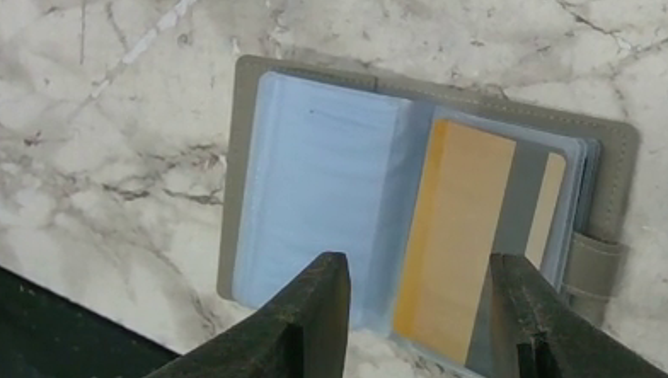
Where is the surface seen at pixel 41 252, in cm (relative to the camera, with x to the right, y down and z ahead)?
(-15.1, 3.4, 41.9)

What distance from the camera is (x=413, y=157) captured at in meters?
0.27

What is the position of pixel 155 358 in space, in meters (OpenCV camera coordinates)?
(-0.085, 0.083, 0.382)

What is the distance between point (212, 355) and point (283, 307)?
19mm

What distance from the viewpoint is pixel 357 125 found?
27.8 cm

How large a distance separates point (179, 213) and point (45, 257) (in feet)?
0.33

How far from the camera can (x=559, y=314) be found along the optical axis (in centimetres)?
10.3

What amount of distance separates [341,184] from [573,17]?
105 mm

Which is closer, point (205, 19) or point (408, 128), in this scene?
point (408, 128)

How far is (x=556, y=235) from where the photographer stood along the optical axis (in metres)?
0.24

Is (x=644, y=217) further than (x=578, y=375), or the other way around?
(x=644, y=217)

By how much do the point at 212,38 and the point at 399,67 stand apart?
0.10 metres

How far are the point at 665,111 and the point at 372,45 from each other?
0.383 feet

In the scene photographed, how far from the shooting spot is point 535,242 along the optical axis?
0.24 metres

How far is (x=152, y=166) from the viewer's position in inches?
14.47

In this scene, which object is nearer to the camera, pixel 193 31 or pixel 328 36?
pixel 328 36

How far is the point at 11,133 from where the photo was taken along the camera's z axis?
0.42m

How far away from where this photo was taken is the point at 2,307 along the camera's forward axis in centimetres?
44.4

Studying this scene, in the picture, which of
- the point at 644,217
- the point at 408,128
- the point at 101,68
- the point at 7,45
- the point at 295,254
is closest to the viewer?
the point at 644,217

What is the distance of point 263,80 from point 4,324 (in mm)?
247

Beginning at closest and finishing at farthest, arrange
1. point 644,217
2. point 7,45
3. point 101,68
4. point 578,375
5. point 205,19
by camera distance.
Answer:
1. point 578,375
2. point 644,217
3. point 205,19
4. point 101,68
5. point 7,45

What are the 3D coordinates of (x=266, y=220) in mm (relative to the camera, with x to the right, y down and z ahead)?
(-25, 12, 299)

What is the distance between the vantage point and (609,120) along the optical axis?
24.4 cm
